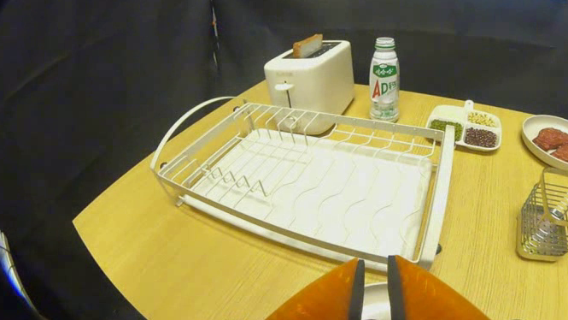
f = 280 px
### What is the depth separation between the wooden table seen at column 184, row 258 and the point at column 492, row 107, the farther of the two?
[1] 0.171 m
[2] 0.096 m
1

### In the actual world, the wooden table seen at column 184, row 258 is how far from the white toaster seen at column 310, row 79?
[1] 0.683 m
[2] 0.380 m
2

### Please tell me whether the point at column 295, row 210 or the white toaster seen at column 310, row 79 is farther from the camera.
[1] the point at column 295, row 210
[2] the white toaster seen at column 310, row 79
2

